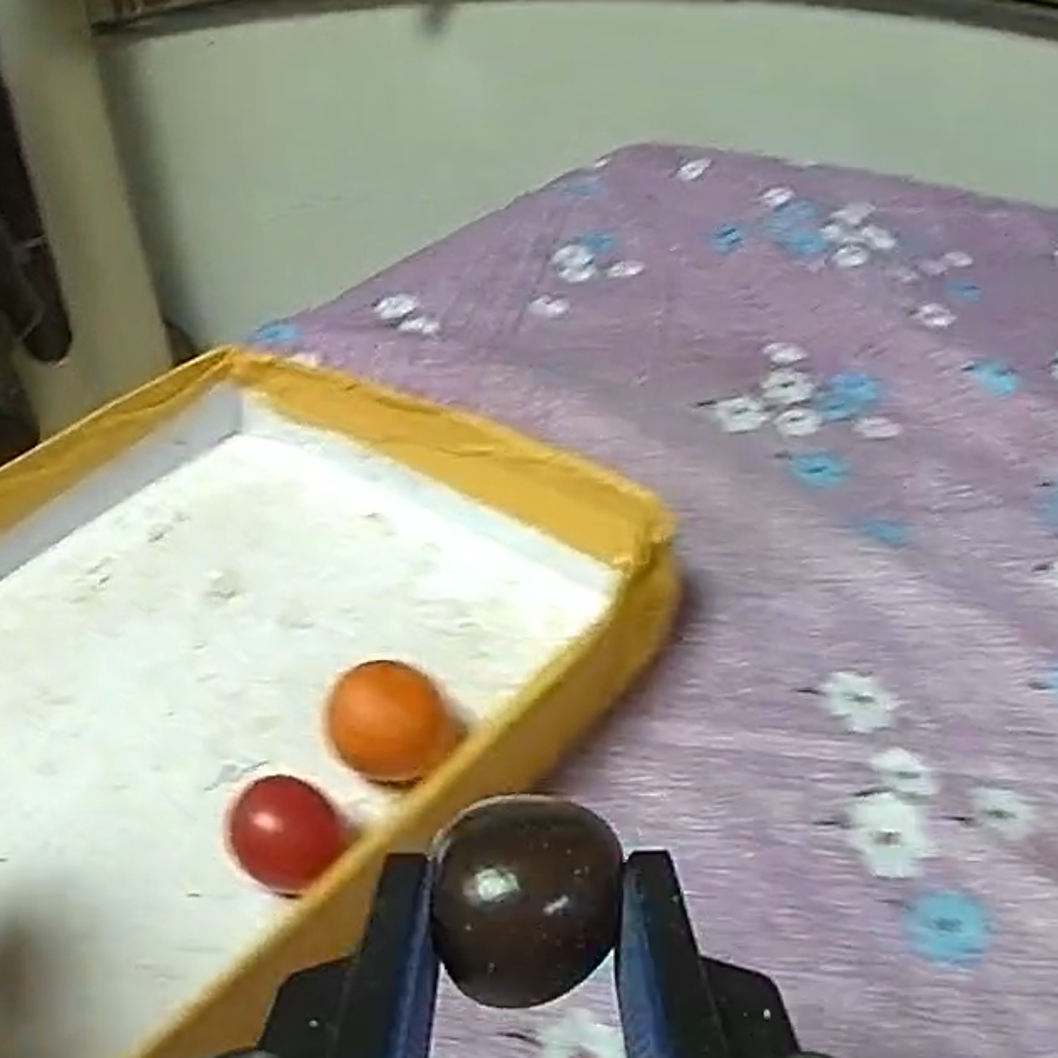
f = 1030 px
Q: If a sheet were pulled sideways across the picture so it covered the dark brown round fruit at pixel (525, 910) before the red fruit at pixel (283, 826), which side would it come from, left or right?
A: right
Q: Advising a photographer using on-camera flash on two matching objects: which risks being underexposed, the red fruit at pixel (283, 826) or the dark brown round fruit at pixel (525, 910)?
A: the red fruit
